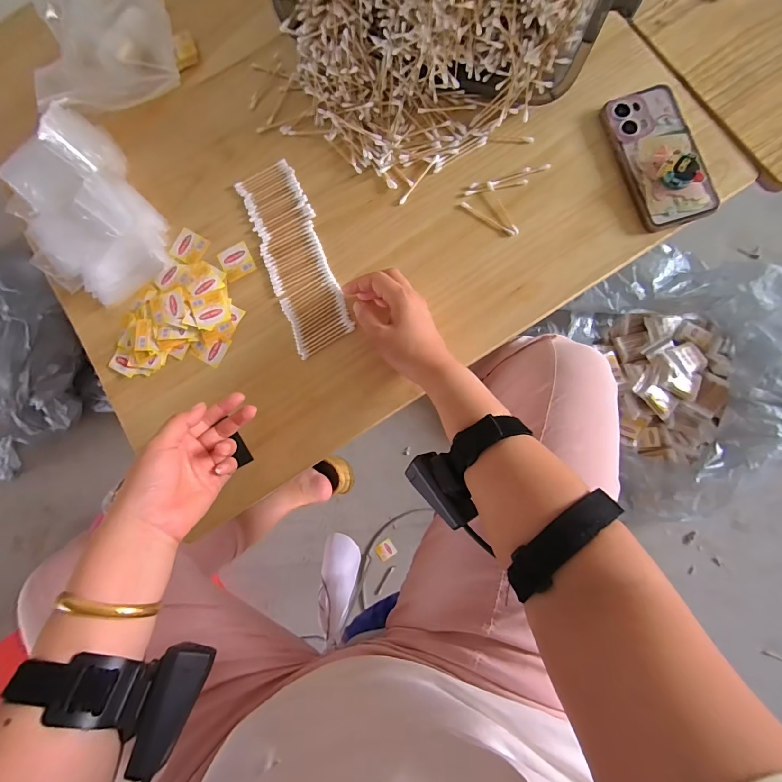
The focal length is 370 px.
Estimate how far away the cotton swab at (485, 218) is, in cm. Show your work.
Edge pixels: (456, 205), (516, 235)
True span across the line of sight ≈ 7.8 cm
Span in pixels = √((516 - 456)² + (235 - 205)²) = 67 px
Distance = focal length · true span / span in pixels = 370 · 7.8 / 67 = 43.1 cm
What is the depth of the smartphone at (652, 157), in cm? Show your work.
Edge pixels: (630, 93), (684, 223)
True span across the line of sight ≈ 15.8 cm
Span in pixels = √((684 - 630)² + (223 - 93)²) = 141 px
Distance = focal length · true span / span in pixels = 370 · 15.8 / 141 = 41.5 cm
